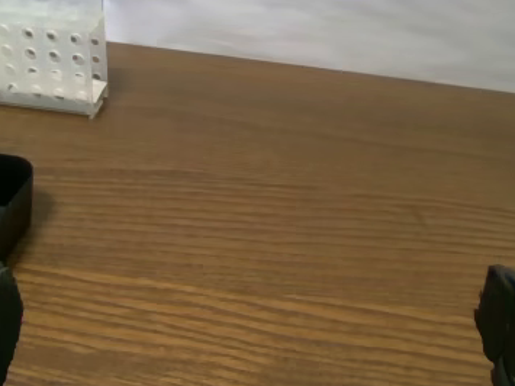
The side offset from the fingertips to the tray at [3, 179] works out to 18.6 cm to the left.
